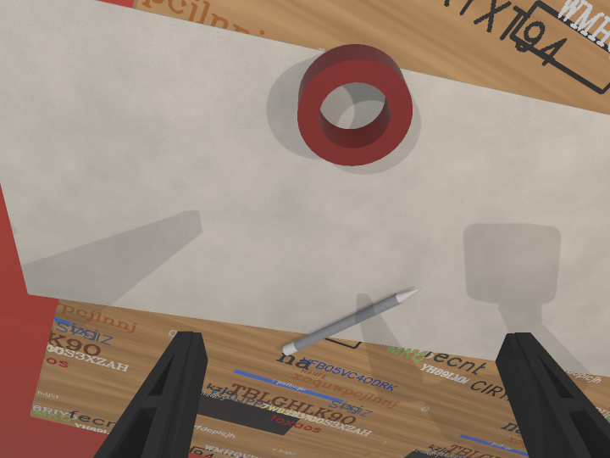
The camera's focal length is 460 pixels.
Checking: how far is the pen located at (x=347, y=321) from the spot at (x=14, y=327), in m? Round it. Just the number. 1.53
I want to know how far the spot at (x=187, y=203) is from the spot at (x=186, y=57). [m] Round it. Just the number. 0.08
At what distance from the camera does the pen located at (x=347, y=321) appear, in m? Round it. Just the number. 0.32
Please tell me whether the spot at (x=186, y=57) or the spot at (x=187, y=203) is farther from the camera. spot at (x=187, y=203)
